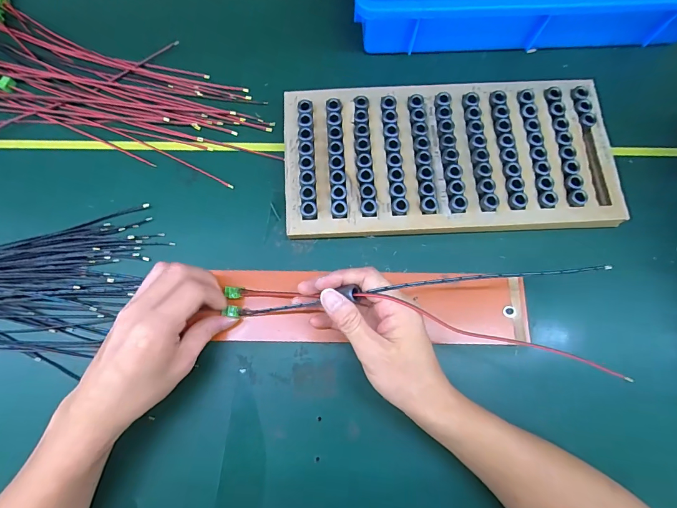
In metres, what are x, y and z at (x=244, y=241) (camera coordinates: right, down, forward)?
(-0.104, -0.014, 0.398)

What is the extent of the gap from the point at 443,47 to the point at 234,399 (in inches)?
18.27

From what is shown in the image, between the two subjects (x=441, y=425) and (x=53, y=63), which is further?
(x=53, y=63)

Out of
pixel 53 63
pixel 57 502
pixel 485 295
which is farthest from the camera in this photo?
pixel 53 63

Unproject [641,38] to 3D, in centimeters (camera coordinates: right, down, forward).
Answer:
(35.8, -25.5, 42.5)

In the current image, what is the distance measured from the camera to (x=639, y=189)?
39.8 cm

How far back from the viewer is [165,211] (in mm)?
398

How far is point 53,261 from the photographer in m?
0.376

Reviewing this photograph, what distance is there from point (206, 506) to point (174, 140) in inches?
14.95

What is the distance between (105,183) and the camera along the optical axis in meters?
0.401

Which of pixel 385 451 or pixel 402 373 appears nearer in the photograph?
pixel 402 373

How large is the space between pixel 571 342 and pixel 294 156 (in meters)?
0.348

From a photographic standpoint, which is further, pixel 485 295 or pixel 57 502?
pixel 485 295

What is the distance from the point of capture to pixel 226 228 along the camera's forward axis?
0.402 metres

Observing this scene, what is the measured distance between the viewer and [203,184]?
408mm

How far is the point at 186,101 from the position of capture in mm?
432

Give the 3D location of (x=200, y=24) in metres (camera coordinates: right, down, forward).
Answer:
(-0.177, -0.294, 0.461)

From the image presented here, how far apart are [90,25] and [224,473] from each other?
1.825 ft

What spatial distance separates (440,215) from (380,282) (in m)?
0.121

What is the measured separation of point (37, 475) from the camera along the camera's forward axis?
0.889ft

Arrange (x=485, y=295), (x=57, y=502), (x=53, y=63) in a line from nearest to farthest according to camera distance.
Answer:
1. (x=57, y=502)
2. (x=485, y=295)
3. (x=53, y=63)

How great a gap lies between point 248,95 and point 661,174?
1.582ft

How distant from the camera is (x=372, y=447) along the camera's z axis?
1.106 feet
